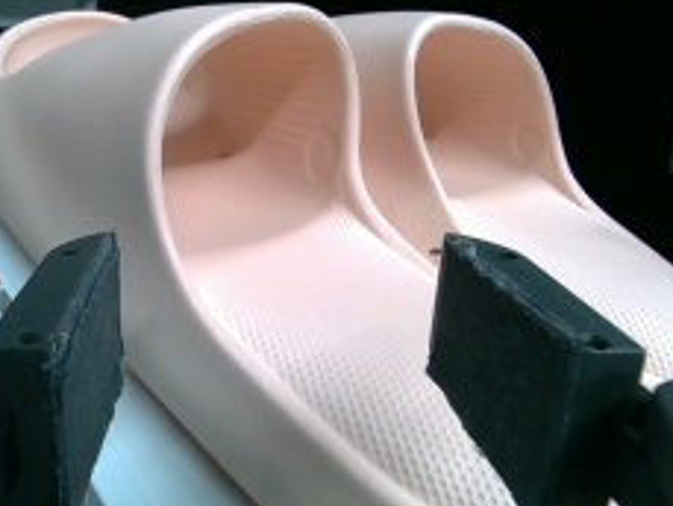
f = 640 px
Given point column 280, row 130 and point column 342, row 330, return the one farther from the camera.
Looks like point column 280, row 130.
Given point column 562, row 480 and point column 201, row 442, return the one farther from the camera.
Looks like point column 201, row 442.
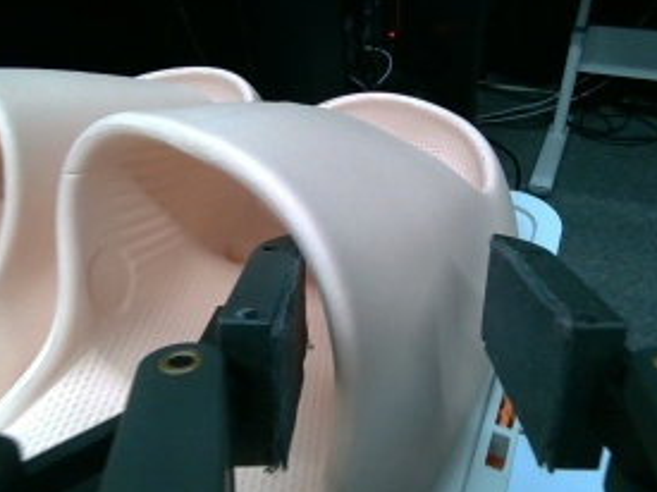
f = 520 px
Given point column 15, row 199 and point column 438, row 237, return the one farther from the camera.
Looks like point column 15, row 199.
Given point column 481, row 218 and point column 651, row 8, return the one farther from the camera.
Looks like point column 651, row 8.
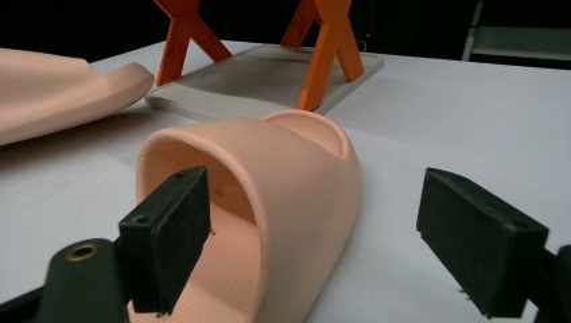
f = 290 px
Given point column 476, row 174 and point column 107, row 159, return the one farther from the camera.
Looks like point column 107, row 159.
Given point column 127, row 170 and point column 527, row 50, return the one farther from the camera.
Looks like point column 527, row 50.
